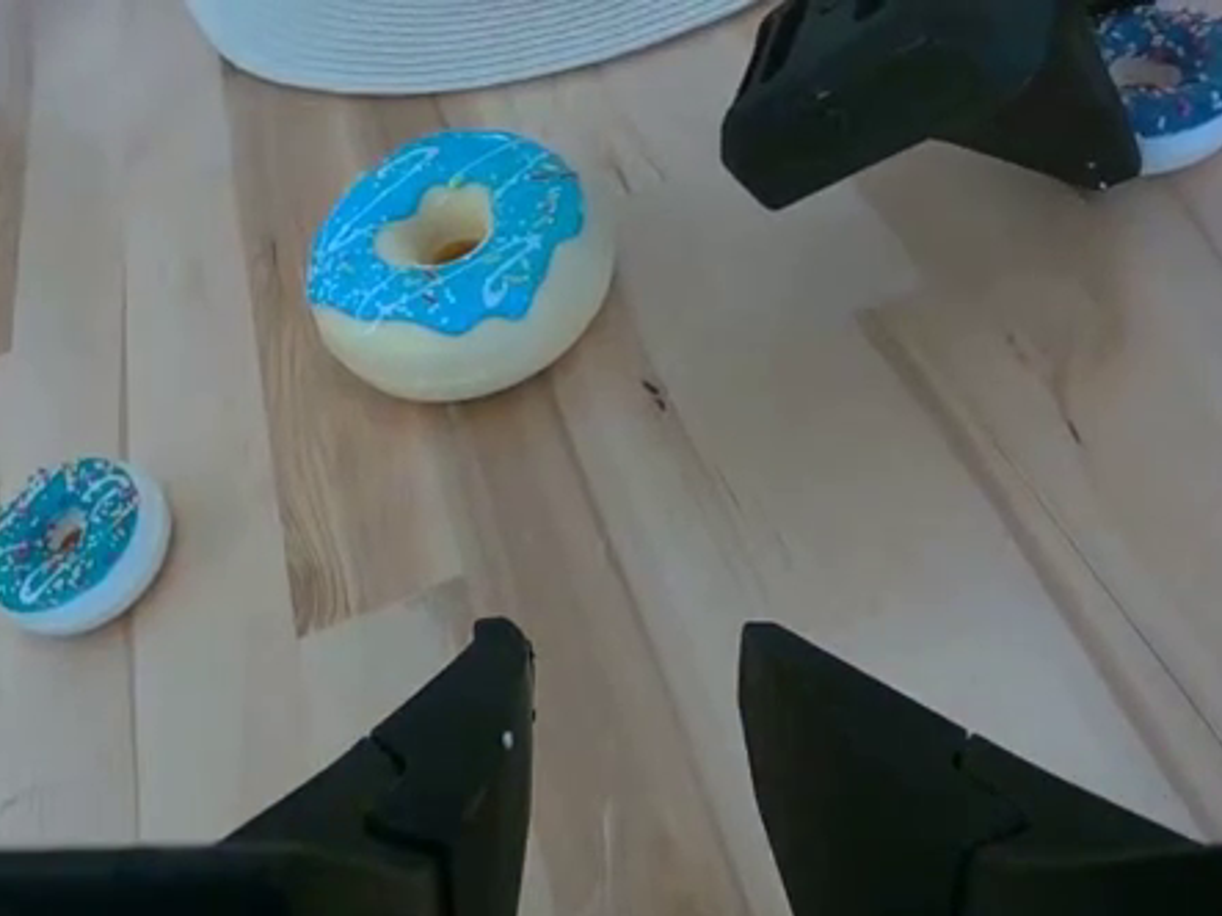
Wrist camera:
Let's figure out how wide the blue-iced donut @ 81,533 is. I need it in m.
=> 0.046 m or so.
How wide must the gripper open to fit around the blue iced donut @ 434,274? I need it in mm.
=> That'd be about 75 mm.
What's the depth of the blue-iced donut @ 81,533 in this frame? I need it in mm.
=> It's 227 mm away.
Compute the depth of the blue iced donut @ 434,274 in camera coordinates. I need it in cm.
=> Its depth is about 22.1 cm.
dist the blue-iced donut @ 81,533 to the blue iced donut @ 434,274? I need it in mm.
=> They're about 111 mm apart.
